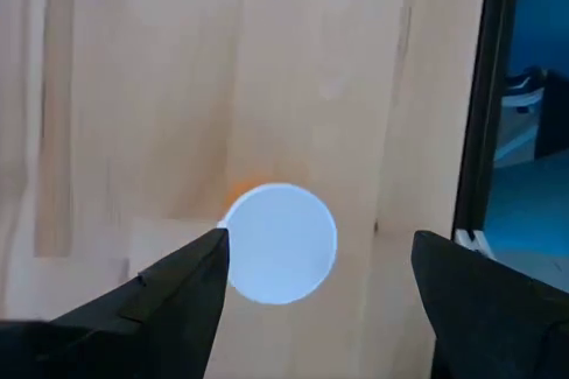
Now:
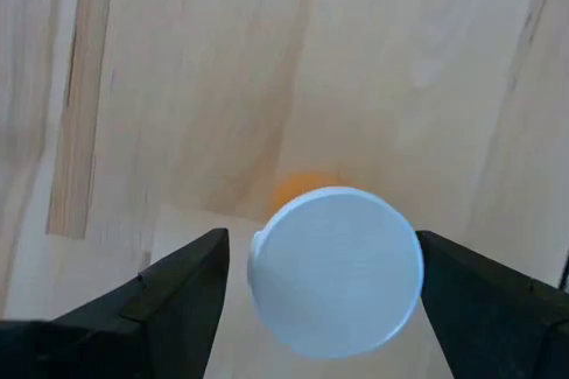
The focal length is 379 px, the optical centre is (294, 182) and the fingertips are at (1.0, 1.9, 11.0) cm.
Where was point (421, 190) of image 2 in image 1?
[337, 179]
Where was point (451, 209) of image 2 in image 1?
[362, 191]
